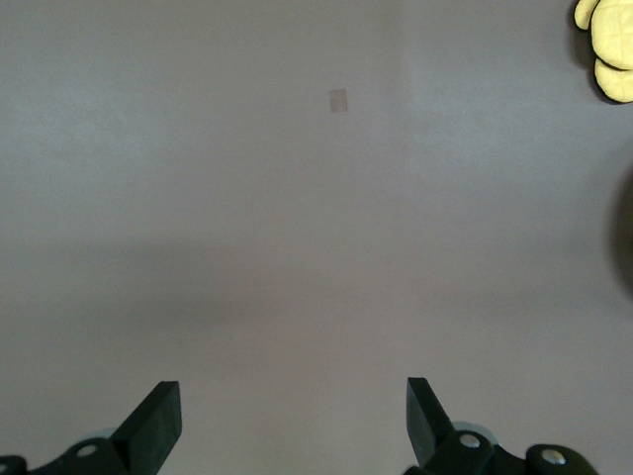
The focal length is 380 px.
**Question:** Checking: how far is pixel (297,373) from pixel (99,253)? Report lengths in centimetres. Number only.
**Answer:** 34.2

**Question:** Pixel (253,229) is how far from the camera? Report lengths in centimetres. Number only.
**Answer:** 54.9

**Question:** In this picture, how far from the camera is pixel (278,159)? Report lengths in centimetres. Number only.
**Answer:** 53.4

